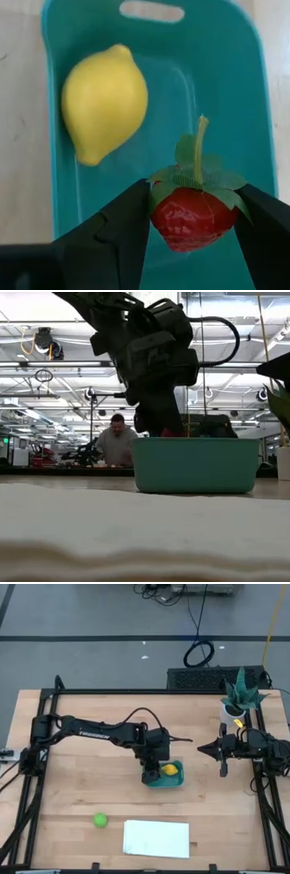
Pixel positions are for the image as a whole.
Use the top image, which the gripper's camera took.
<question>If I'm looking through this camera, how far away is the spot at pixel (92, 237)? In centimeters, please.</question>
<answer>about 6cm</answer>
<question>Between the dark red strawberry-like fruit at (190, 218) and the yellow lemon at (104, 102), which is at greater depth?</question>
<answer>the yellow lemon</answer>
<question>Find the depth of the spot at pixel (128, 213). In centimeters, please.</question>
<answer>about 7cm</answer>
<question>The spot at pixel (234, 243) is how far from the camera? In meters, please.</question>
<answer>about 0.14m</answer>
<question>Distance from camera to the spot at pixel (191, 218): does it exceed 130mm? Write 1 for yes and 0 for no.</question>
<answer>0</answer>
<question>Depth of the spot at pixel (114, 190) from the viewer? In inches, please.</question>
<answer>about 6in</answer>
